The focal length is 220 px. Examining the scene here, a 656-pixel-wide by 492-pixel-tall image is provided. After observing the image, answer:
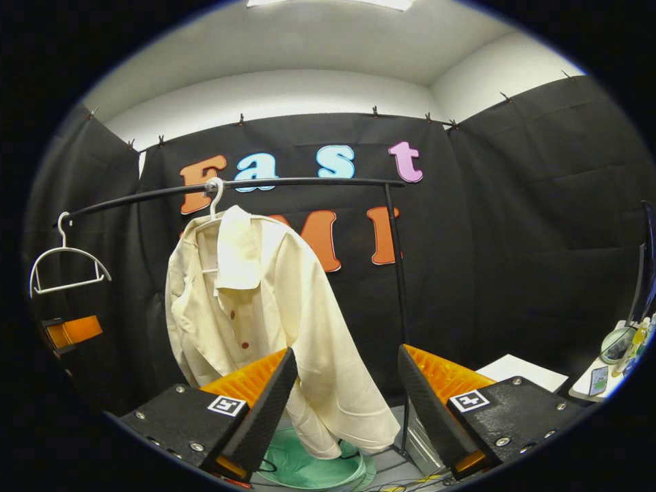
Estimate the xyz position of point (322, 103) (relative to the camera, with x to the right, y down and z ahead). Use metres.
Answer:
(-0.060, -1.130, 1.223)

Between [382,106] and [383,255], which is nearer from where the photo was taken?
[383,255]

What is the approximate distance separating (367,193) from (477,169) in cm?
70.9

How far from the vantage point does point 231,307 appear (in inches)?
12.28

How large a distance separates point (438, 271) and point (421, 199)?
442mm

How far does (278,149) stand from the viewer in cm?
105.2

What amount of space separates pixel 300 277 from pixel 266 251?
0.064m

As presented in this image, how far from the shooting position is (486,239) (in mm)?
976

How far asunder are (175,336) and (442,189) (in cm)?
133.2

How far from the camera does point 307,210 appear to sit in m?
0.992

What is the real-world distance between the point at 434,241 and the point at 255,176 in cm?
99.9

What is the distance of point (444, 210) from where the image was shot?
105.2 cm

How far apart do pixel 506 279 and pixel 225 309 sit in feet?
4.018

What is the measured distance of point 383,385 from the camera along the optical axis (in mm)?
976

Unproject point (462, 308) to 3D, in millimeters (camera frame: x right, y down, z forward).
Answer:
(764, 403, 1025)

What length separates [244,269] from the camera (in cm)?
31.3

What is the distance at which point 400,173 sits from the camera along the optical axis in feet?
3.459

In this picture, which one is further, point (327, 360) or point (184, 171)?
point (184, 171)

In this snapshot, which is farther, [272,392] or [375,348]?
[375,348]

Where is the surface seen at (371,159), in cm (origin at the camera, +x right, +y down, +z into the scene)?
(22.3, -52.1, 105.8)

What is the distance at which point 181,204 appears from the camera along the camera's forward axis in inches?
37.18

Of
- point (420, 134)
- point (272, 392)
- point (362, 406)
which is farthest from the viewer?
point (420, 134)

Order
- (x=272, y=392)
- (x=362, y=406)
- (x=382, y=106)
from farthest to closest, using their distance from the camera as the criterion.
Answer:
(x=382, y=106) > (x=362, y=406) > (x=272, y=392)
